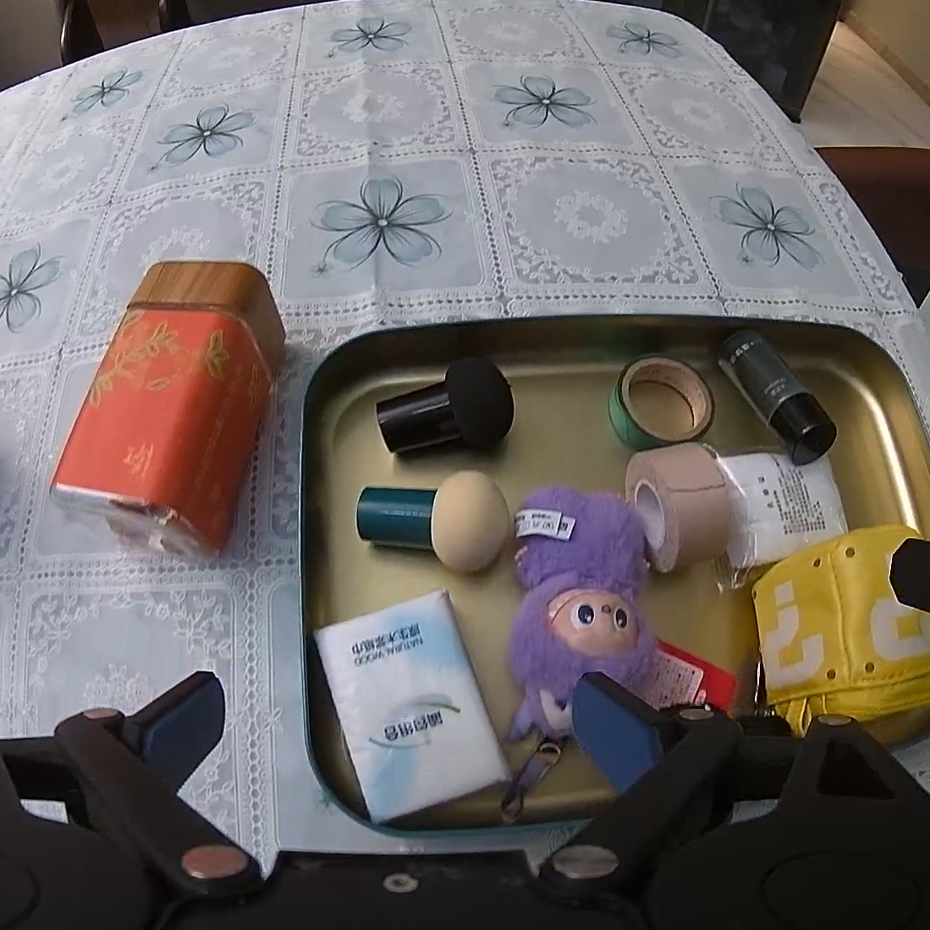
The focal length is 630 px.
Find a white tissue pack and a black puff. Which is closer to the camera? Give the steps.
White tissue pack: pixel (406, 700), depth ≈ 21.6 cm
Black puff: pixel (478, 395), depth ≈ 25.4 cm
Comparison: 21.6 < 25.4
Answer: white tissue pack
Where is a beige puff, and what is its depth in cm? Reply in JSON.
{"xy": [474, 522], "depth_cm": 23.5}
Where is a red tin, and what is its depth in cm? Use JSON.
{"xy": [173, 412], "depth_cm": 22.6}
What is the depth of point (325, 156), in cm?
36.1
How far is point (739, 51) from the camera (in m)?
1.289
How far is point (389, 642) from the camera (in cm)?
22.3
